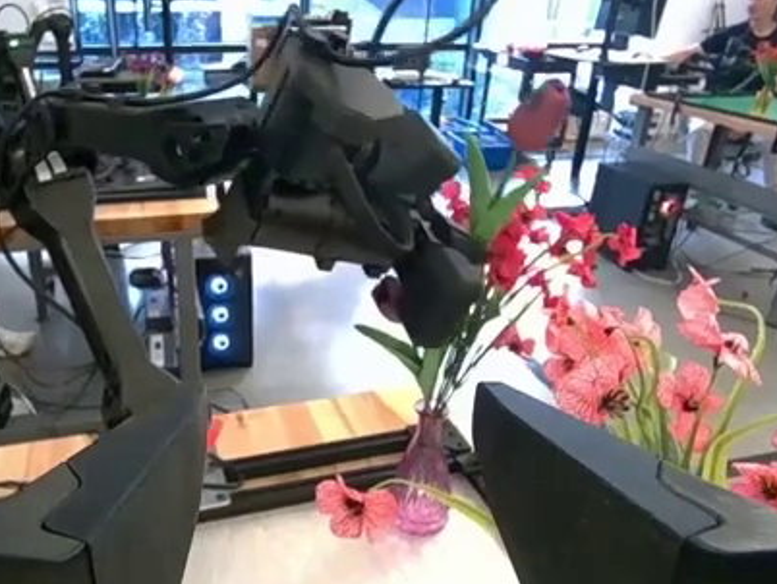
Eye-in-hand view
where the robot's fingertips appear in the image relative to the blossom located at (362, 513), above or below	above
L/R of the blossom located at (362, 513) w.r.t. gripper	right
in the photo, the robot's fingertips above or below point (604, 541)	above
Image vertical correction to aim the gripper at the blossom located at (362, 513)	down
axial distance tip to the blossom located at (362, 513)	5.4 in
